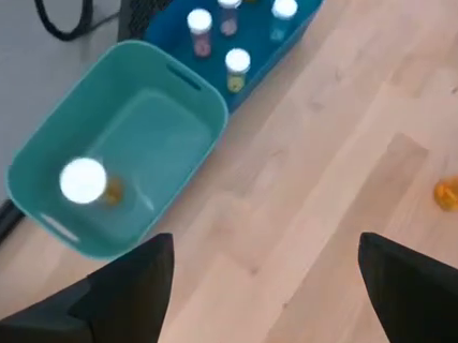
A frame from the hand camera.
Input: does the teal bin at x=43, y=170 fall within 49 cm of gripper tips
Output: Yes.
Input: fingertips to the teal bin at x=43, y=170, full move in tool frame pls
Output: 21.5 cm left, 5.0 cm down, 25.1 cm forward.
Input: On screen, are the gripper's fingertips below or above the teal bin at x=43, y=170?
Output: Below.
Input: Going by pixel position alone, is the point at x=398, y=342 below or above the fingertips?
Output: Below.
